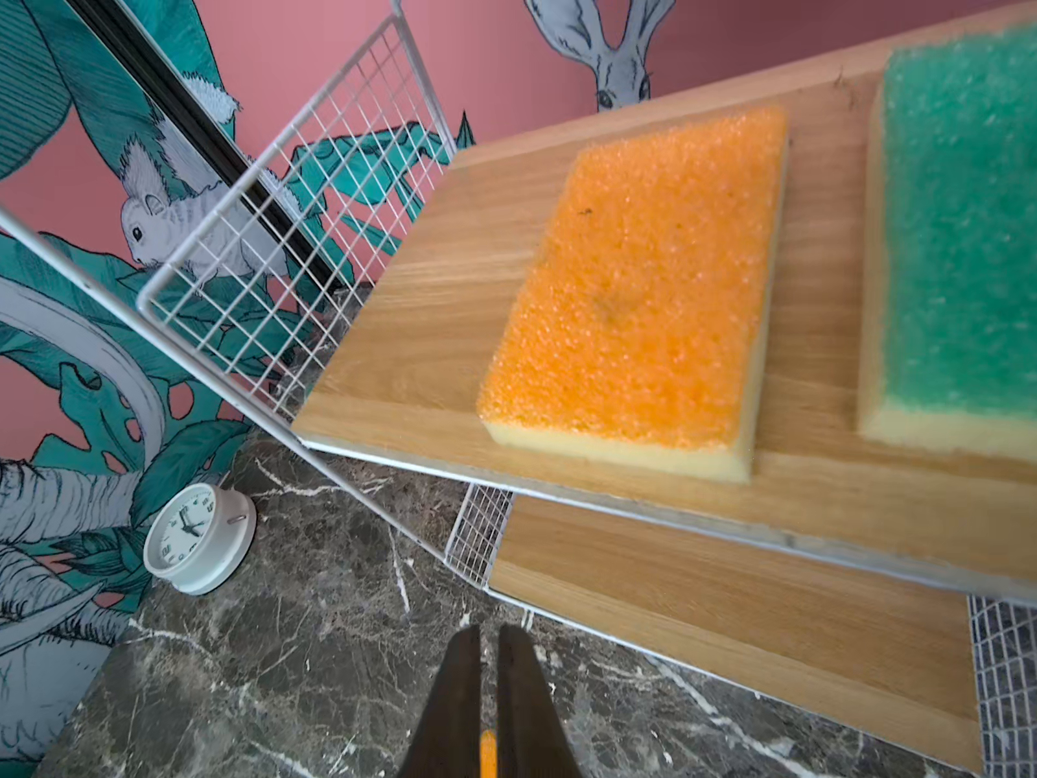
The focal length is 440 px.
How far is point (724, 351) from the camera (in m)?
0.100
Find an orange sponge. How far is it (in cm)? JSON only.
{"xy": [634, 289], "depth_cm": 12.3}
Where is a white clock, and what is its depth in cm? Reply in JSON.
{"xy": [200, 539], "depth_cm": 48.7}
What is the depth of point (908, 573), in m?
0.088
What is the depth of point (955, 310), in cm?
8.5
